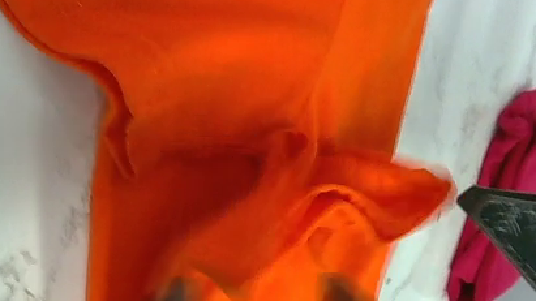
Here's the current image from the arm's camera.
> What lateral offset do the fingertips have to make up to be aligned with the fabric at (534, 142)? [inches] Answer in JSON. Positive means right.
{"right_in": 9.9}
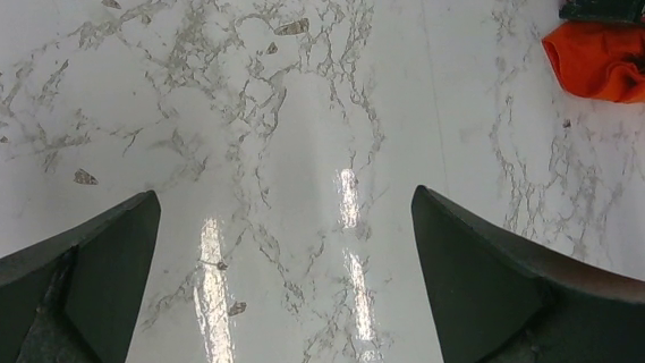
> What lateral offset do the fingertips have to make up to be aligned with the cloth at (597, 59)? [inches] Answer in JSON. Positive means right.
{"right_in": 10.7}
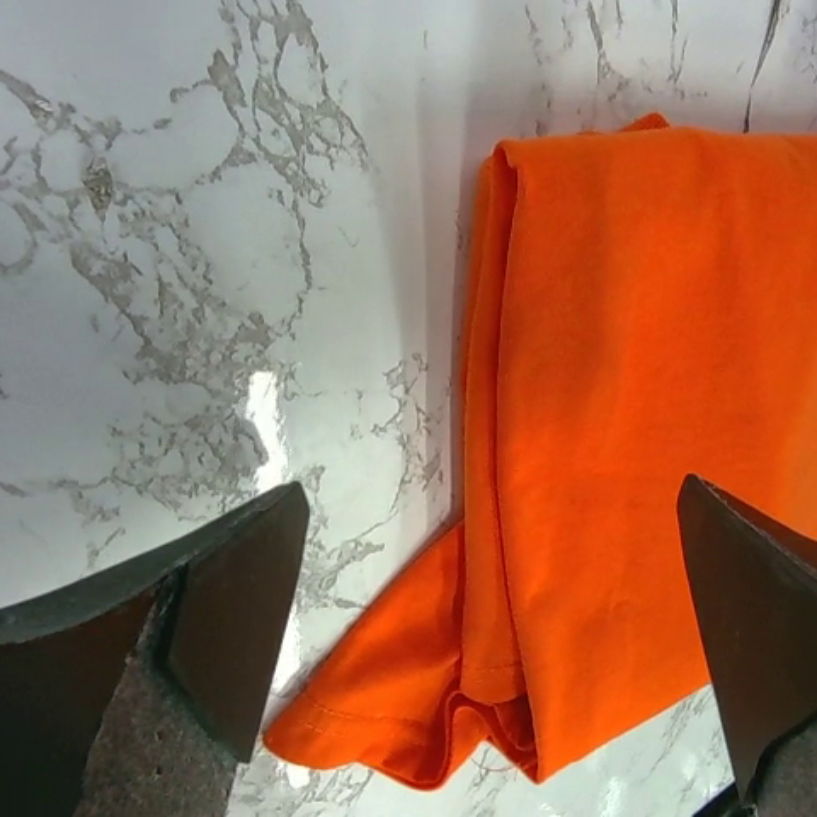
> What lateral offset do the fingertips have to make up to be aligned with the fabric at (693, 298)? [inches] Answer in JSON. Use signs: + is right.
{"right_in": 2.1}
